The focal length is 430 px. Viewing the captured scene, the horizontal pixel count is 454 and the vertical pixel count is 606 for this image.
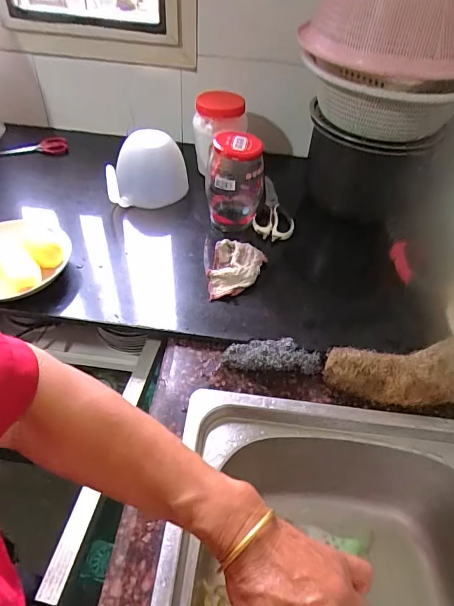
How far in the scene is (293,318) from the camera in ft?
2.053

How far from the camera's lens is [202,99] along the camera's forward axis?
86.6 cm

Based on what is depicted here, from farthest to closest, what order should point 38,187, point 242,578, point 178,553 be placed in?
point 38,187 → point 178,553 → point 242,578

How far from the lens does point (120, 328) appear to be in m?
0.641

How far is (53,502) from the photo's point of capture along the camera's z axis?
1132 millimetres

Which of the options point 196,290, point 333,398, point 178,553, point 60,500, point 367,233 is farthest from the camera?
point 60,500

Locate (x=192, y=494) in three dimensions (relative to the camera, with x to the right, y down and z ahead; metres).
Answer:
(-0.025, 0.139, 0.309)

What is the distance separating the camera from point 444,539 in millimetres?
585

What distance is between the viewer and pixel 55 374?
317mm

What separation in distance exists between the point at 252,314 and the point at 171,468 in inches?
13.58

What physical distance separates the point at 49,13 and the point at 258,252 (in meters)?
0.693

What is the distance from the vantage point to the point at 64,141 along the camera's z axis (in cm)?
99.9

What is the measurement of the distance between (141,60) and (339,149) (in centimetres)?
47.9

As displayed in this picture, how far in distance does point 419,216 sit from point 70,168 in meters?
0.718

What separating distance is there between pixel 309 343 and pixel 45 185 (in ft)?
2.144

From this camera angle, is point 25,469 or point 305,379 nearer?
point 305,379

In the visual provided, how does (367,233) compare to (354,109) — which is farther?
(367,233)

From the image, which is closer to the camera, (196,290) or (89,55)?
(196,290)

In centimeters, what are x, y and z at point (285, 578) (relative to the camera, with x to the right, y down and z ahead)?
(4.0, 18.5, 28.6)

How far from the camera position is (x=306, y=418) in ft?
1.800

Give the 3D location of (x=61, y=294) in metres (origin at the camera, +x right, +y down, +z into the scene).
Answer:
(-0.255, -0.012, 0.655)

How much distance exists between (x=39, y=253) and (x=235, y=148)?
353mm

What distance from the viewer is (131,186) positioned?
3.216 ft
